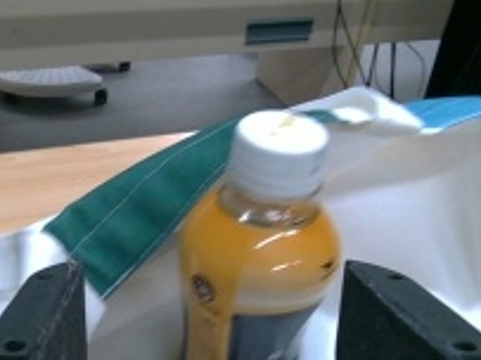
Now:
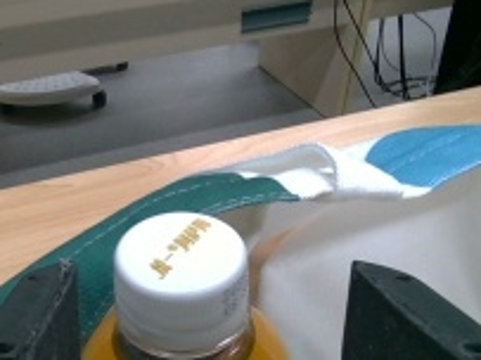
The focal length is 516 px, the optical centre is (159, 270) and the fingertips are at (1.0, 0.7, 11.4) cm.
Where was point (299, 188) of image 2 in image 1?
[349, 116]
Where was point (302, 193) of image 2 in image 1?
[351, 119]
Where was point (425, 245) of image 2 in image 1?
[424, 203]
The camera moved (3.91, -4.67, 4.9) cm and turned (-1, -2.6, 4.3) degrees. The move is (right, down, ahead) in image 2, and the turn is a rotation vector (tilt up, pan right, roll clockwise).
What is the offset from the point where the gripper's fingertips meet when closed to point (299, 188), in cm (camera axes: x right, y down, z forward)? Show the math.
Same point in image 1: (349, 116)
Lens distortion: small
Corrected for the turn = (349, 116) rotated by (1, 2.6, -4.3) degrees = (364, 88)
Disparity in y = 88 - 188 = -100 px
Pixels from centre = 88 - 270 = -182 px
Depth = (focal length × move down - pixels from centre × move ahead) / disparity = (516 × (-4.67) - (-182) × 4.9) / (-100) = (-2409.72 - (-891.8)) / (-100) = -1517.92 / (-100) = 15.2 cm
Right of the camera = (x - centre x) × depth / focal length = (299 - 159) × 15.2 / 516 = 4.1 cm
Down from the camera = (y - centre y) × depth / focal length = (188 - 270) × 15.2 / 516 = -2.4 cm
From the fingertips = (right, down, depth) - fingertips = (4.1, -2.4, 15.2) - (1.0, 0.7, 11.4) = (3.1, -3.1, 3.8) cm
Between the fingers? no
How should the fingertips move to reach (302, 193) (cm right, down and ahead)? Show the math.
Same point in image 1: (351, 119)
Lens distortion: small
Corrected for the turn = (351, 119) rotated by (1, 2.6, -4.3) degrees = (367, 91)
Disparity in y = 91 - 193 = -102 px
Pixels from centre = 91 - 270 = -179 px
Depth = (focal length × move down - pixels from centre × move ahead) / disparity = (516 × (-4.67) - (-179) × 4.9) / (-102) = (-2409.72 - (-877.1)) / (-102) = -1532.62 / (-102) = 15.0 cm
Right of the camera = (x - centre x) × depth / focal length = (302 - 159) × 15.0 / 516 = 4.2 cm
Down from the camera = (y - centre y) × depth / focal length = (193 - 270) × 15.0 / 516 = -2.2 cm
From the fingertips = (right, down, depth) - fingertips = (4.2, -2.2, 15.0) - (1.0, 0.7, 11.4) = (3.2, -2.9, 3.6) cm
Between the fingers? no
